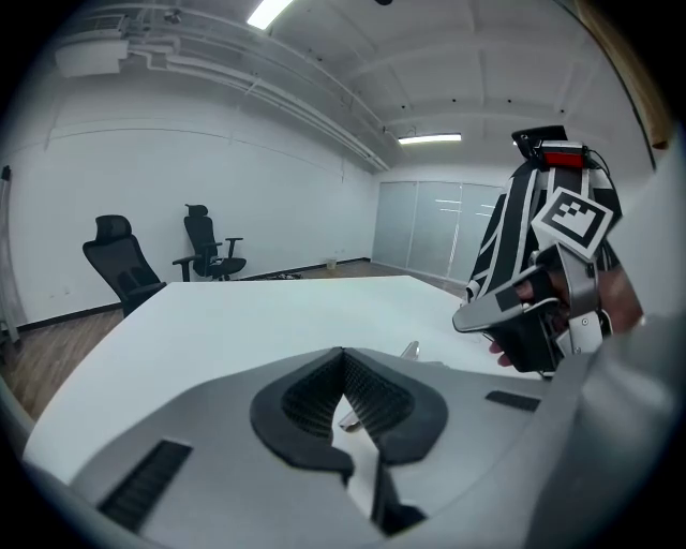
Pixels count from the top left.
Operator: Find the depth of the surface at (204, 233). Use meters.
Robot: 1.576 m
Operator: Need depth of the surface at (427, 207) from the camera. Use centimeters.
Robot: 360.1 cm
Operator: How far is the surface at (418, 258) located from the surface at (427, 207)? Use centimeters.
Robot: 132.5 cm
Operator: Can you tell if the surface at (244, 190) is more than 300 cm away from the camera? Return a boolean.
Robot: False
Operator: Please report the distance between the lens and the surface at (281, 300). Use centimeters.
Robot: 37.3 cm
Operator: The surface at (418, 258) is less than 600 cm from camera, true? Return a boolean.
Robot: True
